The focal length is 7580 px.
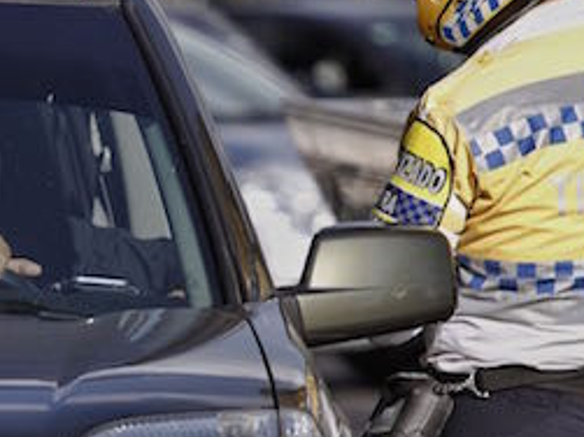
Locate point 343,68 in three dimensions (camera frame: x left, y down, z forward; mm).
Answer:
(-305, -894, 45149)

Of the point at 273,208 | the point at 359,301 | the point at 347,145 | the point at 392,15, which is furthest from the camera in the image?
the point at 392,15

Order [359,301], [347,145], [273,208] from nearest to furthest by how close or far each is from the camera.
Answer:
[359,301] → [347,145] → [273,208]

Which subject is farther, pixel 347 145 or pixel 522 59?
pixel 347 145

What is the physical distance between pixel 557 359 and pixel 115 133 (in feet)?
2.70

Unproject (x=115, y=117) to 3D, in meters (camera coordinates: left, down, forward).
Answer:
(0.27, -0.15, 11.38)

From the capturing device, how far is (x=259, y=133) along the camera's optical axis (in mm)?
29757

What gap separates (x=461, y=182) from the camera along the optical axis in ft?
36.0

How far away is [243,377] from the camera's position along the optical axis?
9697 millimetres

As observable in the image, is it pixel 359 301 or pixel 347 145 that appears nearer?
pixel 359 301

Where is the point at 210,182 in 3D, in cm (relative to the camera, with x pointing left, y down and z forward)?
(12, -5, 1101)

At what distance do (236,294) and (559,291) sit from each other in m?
0.56

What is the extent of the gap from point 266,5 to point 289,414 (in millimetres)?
38979

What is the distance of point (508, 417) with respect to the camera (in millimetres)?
11005

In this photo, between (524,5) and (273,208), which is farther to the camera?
(273,208)

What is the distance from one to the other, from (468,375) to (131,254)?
1.83ft

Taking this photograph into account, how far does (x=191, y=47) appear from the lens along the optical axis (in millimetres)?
32593

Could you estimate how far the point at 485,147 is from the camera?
10910 millimetres

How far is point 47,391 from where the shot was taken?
9.50 metres

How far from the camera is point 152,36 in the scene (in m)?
11.5

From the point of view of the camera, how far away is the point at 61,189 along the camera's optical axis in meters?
11.2

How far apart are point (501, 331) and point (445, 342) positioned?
135 millimetres

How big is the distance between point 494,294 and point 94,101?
70cm
